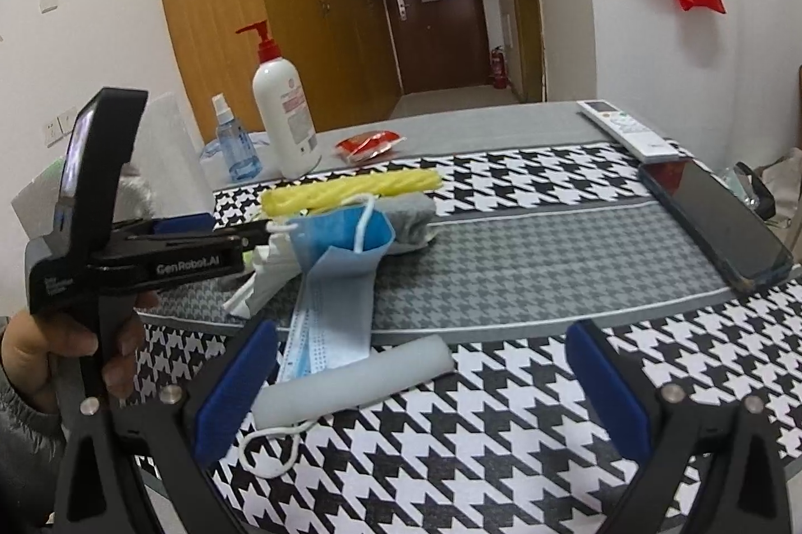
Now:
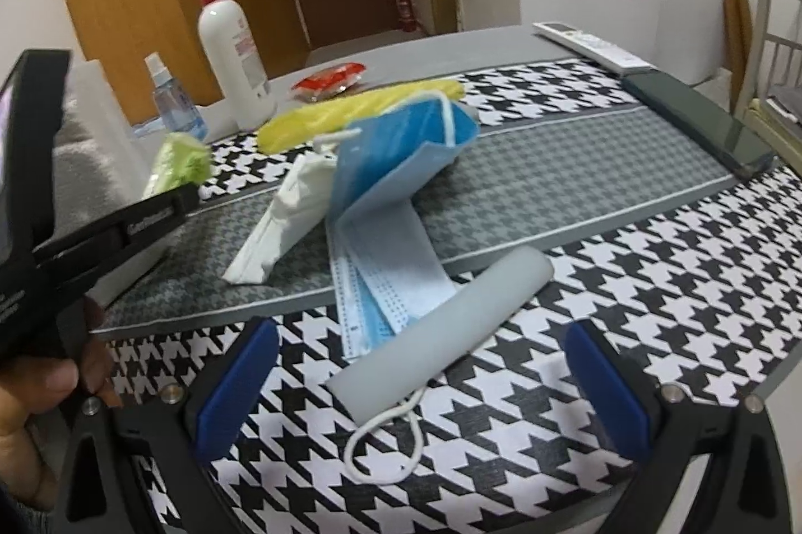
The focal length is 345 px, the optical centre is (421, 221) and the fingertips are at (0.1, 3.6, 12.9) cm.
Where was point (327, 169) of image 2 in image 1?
[287, 241]
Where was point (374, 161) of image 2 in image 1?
[323, 243]
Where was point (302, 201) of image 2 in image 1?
[271, 257]
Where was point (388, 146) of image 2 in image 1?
[332, 235]
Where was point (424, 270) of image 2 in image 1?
[354, 335]
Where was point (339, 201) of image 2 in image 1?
[302, 266]
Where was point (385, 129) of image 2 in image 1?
[324, 224]
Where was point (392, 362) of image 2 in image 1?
[294, 394]
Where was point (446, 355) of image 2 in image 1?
[337, 403]
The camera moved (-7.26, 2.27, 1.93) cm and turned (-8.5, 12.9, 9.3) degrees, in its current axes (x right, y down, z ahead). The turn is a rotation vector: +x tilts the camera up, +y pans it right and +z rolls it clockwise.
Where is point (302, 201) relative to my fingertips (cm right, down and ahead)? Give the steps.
Same point in image 1: (271, 257)
Lens distortion: small
With the camera's turn undone = (271, 257) rotated by (8.5, -12.9, -9.3) degrees = (174, 241)
Parallax in x = 174 - 302 = -128 px
Pixels from centre = 174 - 421 = -247 px
Depth = (focal length * move right - pixels from centre * move ahead) / parallax = (345 * (-7.26) - (-247) * 1.93) / (-128) = (-2504.7 - (-476.71)) / (-128) = -2027.99 / (-128) = 15.8 cm
Right of the camera ~ -5.7 cm
Down from the camera ~ -0.9 cm
From the fingertips = (right, down, depth) - fingertips = (-5.7, -0.9, 15.8) - (0.1, 3.6, 12.9) = (-5.8, -4.5, 2.9) cm
Is that point where the fingertips would close? no
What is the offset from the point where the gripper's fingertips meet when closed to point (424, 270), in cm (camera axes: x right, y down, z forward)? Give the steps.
Same point in image 1: (354, 335)
Lens distortion: small
With the camera's turn undone = (354, 335) rotated by (8.5, -12.9, -9.3) degrees = (289, 302)
Parallax in x = 289 - 424 = -135 px
Pixels from centre = 289 - 421 = -132 px
Depth = (focal length * move right - pixels from centre * move ahead) / parallax = (345 * (-7.26) - (-132) * 1.93) / (-135) = (-2504.7 - (-254.76)) / (-135) = -2249.94 / (-135) = 16.7 cm
Right of the camera = (x - centre x) * depth / focal length = (424 - 421) * 16.7 / 345 = 0.1 cm
Down from the camera = (y - centre y) * depth / focal length = (270 - 221) * 16.7 / 345 = 2.4 cm
From the fingertips = (right, down, depth) - fingertips = (0.1, 2.4, 16.7) - (0.1, 3.6, 12.9) = (0.0, -1.2, 3.8) cm
Is that point where the fingertips would close? no
